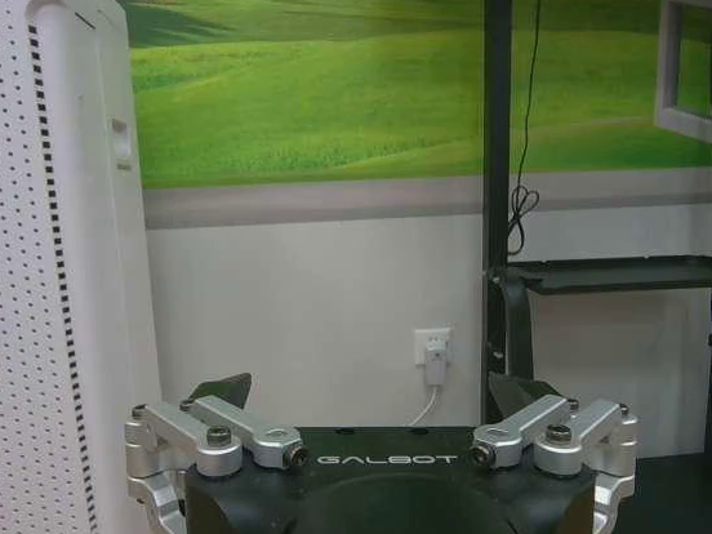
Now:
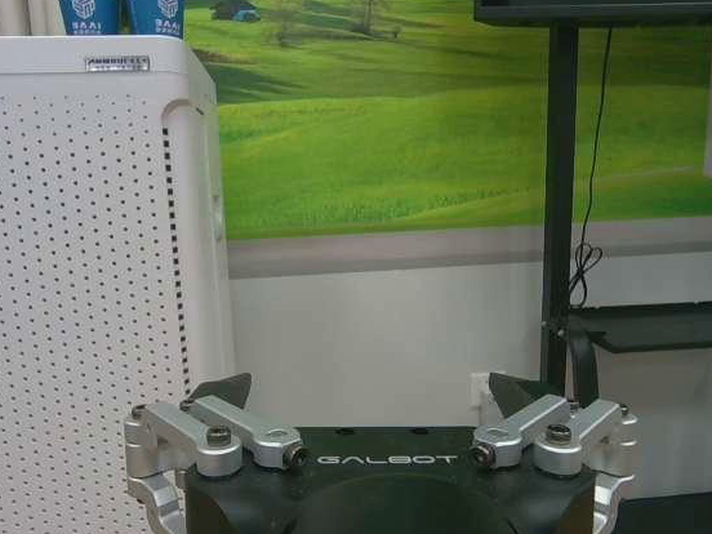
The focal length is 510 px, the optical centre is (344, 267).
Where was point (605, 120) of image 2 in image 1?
[550, 67]
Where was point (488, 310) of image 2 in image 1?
[431, 264]
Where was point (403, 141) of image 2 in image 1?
[339, 86]
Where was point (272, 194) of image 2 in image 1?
[204, 140]
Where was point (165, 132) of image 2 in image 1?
[33, 30]
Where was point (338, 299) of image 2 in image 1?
[275, 251]
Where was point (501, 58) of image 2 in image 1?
[440, 1]
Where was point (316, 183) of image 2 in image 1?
[250, 130]
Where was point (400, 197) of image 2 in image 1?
[337, 146]
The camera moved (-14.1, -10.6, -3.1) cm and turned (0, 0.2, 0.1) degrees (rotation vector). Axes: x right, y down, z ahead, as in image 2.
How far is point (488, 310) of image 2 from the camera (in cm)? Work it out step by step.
Match in image 1: (431, 264)
Lens distortion: small
With the camera's turn undone = (431, 264) rotated by (0, -0.2, -0.1) degrees = (429, 264)
Parallax in x = 429 - 488 = -59 px
Pixels from centre = 429 - 344 = 85 px
Depth = (focal length * move right - pixels from centre * move ahead) / parallax = (510 * (-14.1) - 85 * (-3.1)) / (-59) = (-7191 - (-263.5)) / (-59) = -6927.5 / (-59) = 117.4 cm
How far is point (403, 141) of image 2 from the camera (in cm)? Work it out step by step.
Match in image 1: (339, 86)
Lens distortion: small
With the camera's turn undone = (339, 86) rotated by (0, -0.2, -0.1) degrees = (337, 86)
Parallax in x = 337 - 403 = -66 px
Pixels from centre = 337 - 344 = -7 px
Depth = (focal length * move right - pixels from centre * move ahead) / parallax = (510 * (-14.1) - (-7) * (-3.1)) / (-66) = (-7191 - 21.7) / (-66) = -7212.7 / (-66) = 109.3 cm
